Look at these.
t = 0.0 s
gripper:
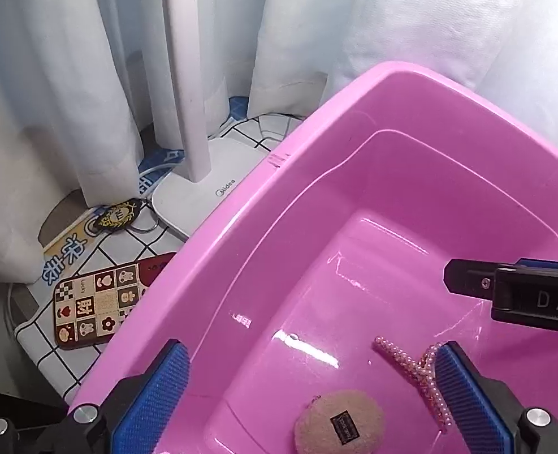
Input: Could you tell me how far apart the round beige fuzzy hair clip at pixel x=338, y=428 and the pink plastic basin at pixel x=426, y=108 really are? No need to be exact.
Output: 11 inches.
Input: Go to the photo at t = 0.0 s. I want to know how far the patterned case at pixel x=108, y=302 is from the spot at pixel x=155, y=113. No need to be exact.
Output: 9 inches.
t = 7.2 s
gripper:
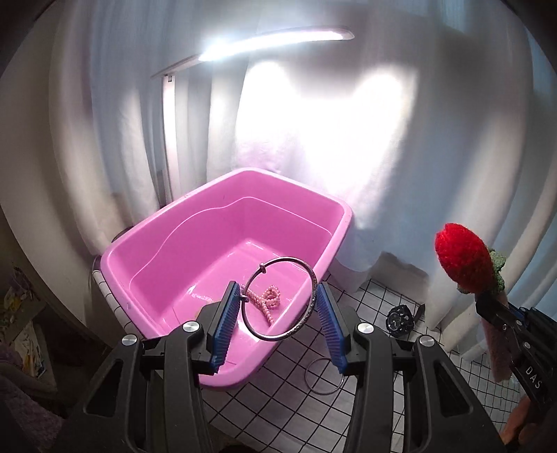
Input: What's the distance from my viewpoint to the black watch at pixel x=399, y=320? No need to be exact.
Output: 14 inches.
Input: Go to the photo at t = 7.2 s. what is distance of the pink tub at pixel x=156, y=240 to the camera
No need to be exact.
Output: 12 inches.
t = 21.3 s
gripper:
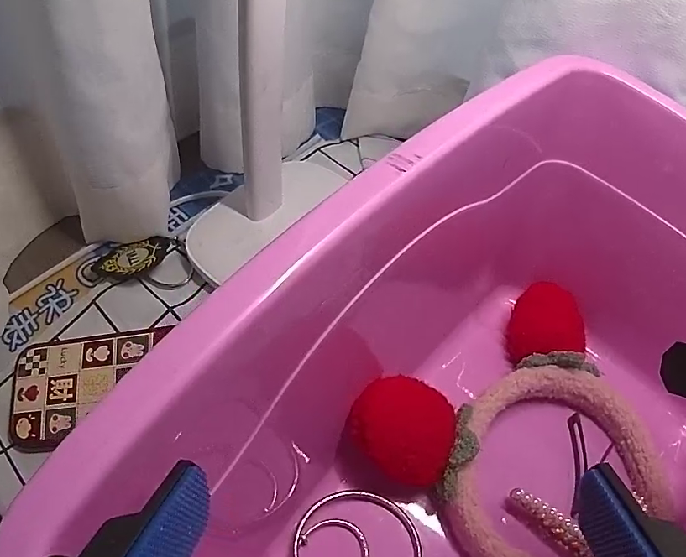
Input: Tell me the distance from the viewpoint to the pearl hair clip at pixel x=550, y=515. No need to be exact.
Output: 10 inches.
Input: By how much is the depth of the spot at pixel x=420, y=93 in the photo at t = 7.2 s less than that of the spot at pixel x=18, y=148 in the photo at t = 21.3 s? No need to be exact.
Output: 5 inches.
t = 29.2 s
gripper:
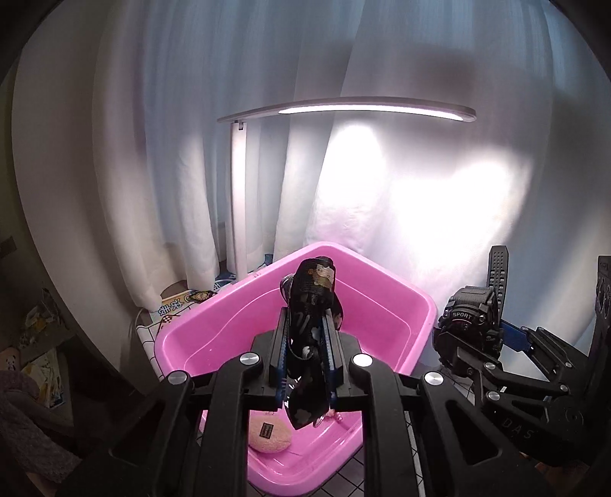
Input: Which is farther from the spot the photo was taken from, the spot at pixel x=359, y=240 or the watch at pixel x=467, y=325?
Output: The spot at pixel x=359, y=240.
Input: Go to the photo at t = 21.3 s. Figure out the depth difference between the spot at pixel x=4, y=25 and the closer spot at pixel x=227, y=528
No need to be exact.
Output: 2 inches.
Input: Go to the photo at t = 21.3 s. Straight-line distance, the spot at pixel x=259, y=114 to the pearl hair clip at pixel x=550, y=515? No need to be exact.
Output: 12 inches.
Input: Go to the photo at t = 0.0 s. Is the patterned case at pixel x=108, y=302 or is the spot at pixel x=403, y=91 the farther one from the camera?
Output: The patterned case at pixel x=108, y=302.
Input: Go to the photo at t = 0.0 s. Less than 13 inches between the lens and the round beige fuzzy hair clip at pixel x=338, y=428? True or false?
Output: True.
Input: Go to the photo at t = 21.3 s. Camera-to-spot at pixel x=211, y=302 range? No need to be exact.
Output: 5 inches.
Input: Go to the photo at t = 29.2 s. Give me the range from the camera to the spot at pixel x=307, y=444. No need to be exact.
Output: 12 inches.
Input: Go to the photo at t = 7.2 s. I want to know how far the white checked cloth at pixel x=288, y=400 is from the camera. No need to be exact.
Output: 11 inches.
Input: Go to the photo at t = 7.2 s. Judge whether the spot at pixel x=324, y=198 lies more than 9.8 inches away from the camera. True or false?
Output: True.
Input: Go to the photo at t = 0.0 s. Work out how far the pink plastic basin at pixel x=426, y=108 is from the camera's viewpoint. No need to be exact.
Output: 11 inches.
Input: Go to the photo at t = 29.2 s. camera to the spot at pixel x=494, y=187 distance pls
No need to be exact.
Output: 8 inches.
